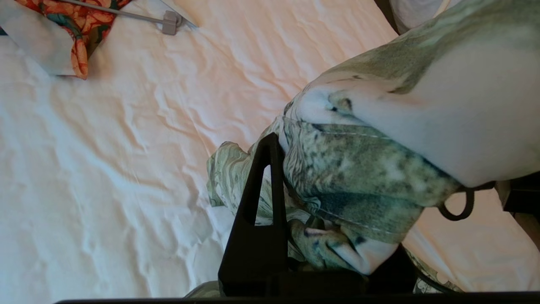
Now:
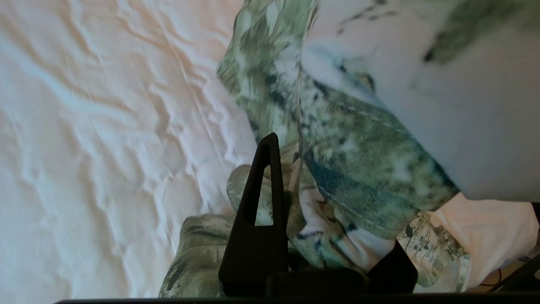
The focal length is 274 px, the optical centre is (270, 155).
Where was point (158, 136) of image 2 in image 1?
[189, 209]
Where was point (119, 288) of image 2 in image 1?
out of view
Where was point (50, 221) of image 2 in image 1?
[101, 287]
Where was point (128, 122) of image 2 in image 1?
[166, 198]
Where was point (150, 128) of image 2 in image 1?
[183, 203]
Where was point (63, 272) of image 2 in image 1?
out of view
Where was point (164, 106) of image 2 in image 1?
[194, 183]
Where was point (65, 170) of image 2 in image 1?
[115, 241]
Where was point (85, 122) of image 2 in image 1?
[131, 200]
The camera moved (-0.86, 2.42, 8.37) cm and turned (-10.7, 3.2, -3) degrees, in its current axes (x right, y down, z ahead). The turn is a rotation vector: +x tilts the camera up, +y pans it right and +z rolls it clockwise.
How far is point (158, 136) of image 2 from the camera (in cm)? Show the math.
Match in image 1: (189, 209)
Lens distortion: small
Corrected for the turn = (189, 209) rotated by (10.7, -3.2, 3) degrees = (172, 153)
Parallax in y = 153 − 136 = 17 px
Pixels from centre = 153 − 155 = -2 px
Depth = (focal length × move down − pixels from centre × move ahead) / parallax = (274 × 2.42 − (-2) × 8.37) / 17 = (663.08 − (-16.74)) / 17 = 679.82 / 17 = 40.0 cm
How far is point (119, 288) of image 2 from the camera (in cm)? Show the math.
Match in image 1: out of view, so can't triangulate
Estimated depth ≈ 36.7 cm
